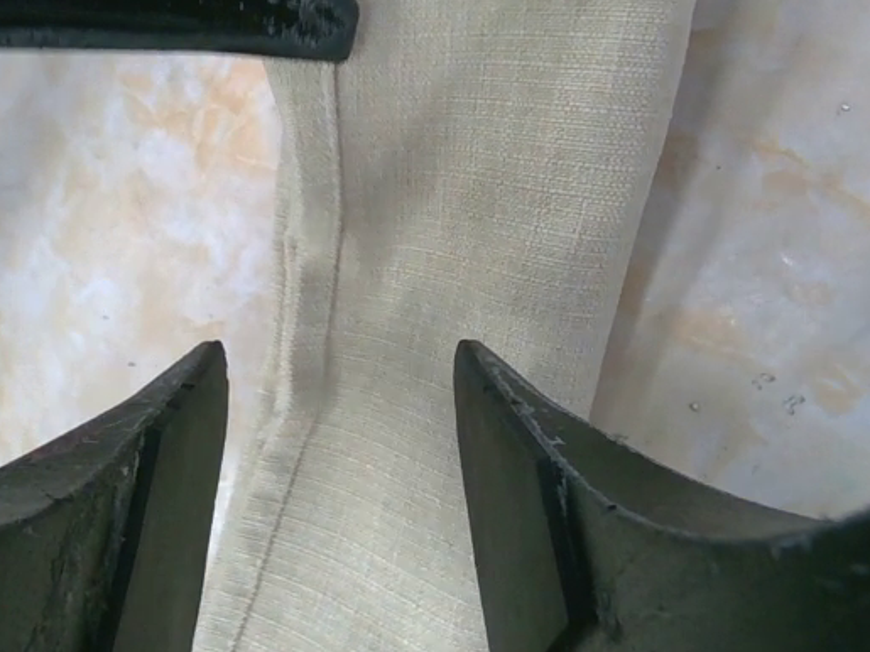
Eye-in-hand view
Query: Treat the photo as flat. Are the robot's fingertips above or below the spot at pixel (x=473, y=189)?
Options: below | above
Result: below
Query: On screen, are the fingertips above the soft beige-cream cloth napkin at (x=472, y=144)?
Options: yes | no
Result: no
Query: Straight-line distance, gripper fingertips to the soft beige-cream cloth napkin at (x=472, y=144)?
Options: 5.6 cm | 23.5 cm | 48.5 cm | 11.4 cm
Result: 5.6 cm
